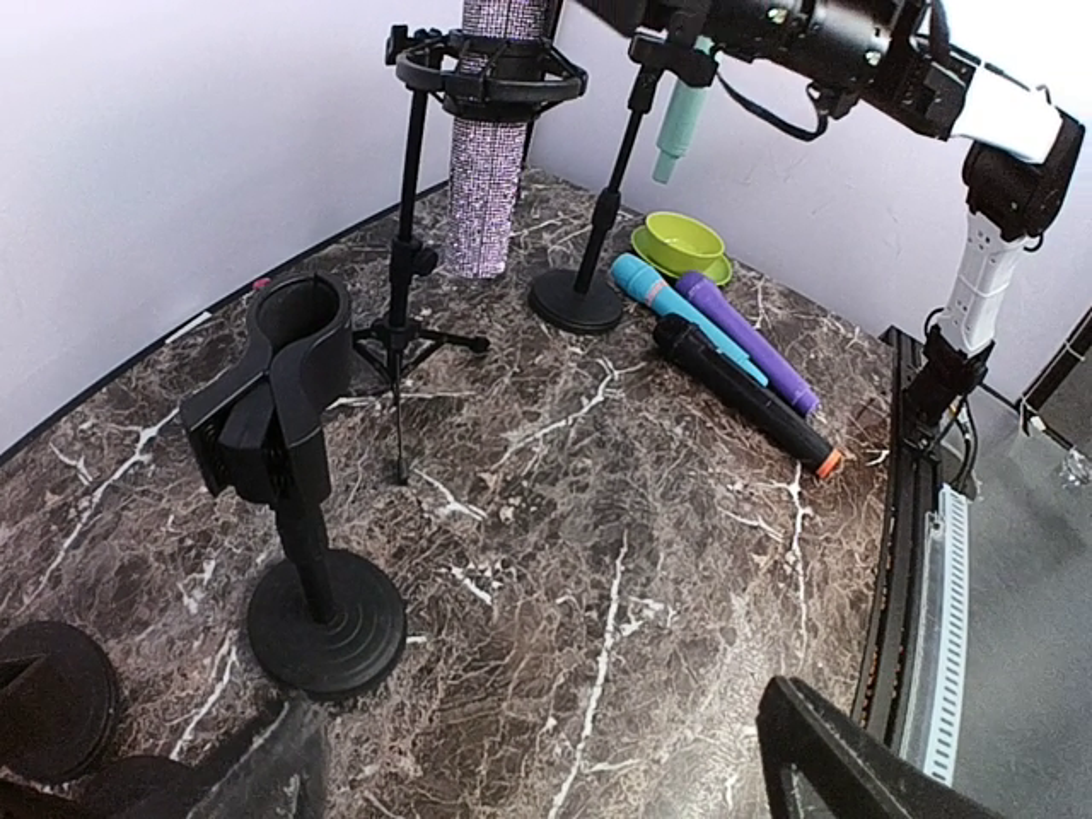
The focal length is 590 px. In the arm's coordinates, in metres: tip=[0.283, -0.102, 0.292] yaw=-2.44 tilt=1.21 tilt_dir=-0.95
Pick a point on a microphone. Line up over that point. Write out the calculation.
Microphone: pixel (488, 190)
Spot straight below the gripper: below the picture
Offset right in the picture ≈ -0.018 m
Offset up in the picture ≈ 0.260 m
Picture right, in the arm's axes = (cos(yaw), sin(yaw)) = (cos(-2.44), sin(-2.44)) = (-0.764, -0.645)
Picture up, in the arm's axes = (-sin(yaw), cos(yaw)) = (0.645, -0.764)
Move = offset right × picture right + offset up × picture up = -0.018 × (-0.764, -0.645) + 0.260 × (0.645, -0.764) = (0.181, -0.187) m
New position = tip + move = (0.283, -0.102) + (0.181, -0.187) = (0.464, -0.289) m
Length of the move = √(0.181² + (-0.187)²) = 0.260 m
Lined up to begin with (within 0.02 m)? 0.260 ≥ 0.02, so no
